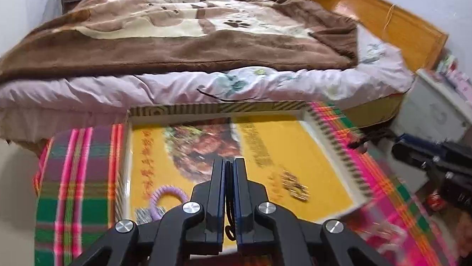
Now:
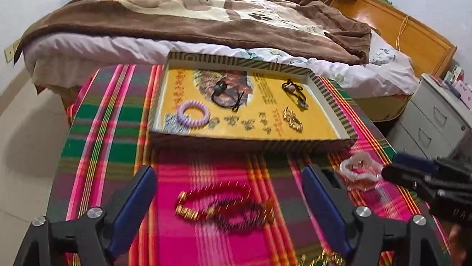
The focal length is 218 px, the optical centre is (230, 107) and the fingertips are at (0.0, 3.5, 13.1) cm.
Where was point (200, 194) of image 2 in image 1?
out of view
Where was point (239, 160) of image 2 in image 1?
[236, 262]
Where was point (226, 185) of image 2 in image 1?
out of view
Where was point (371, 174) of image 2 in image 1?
[392, 243]
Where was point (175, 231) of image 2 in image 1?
out of view
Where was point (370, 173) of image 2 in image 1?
[391, 242]
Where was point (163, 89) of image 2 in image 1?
[127, 165]
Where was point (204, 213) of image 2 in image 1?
out of view
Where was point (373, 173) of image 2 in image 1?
[391, 241]
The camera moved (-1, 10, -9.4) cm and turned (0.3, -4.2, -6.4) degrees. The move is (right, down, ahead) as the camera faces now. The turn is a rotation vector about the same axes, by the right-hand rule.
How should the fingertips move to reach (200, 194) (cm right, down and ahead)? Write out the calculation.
Match in image 1: out of view, so can't triangulate
Depth ≈ 23.2 cm
Right of the camera ≈ -3.4 cm
Down from the camera ≈ 9.8 cm
From the fingertips = (right, down, depth) - fingertips = (-3.4, 9.8, 23.2) - (0.0, 3.5, 13.1) = (-3.4, 6.3, 10.1) cm
If I closed now, would that point be between the fingertips? no
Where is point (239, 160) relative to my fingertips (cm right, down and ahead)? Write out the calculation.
Match in image 1: (236, 262)
Lens distortion: too large to triangulate
Depth ≈ 28.8 cm
Right of the camera = (x - centre x) * depth / focal length = (239 - 230) * 28.8 / 218 = 1.2 cm
Down from the camera = (y - centre y) * depth / focal length = (160 - 107) * 28.8 / 218 = 7.0 cm
From the fingertips = (right, down, depth) - fingertips = (1.2, 7.0, 28.8) - (0.0, 3.5, 13.1) = (1.2, 3.5, 15.7) cm
If I closed now, would that point be between the fingertips? no
